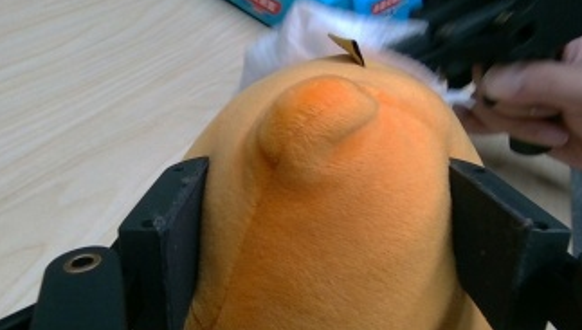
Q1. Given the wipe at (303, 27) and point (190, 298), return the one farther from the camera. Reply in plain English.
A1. The wipe at (303, 27).

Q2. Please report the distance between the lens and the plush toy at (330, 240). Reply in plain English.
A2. About 0.076 metres.

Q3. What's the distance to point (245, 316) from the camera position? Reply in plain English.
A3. Maybe 0.077 metres.

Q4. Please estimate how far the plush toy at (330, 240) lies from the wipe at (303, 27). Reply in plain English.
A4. Approximately 0.105 metres.

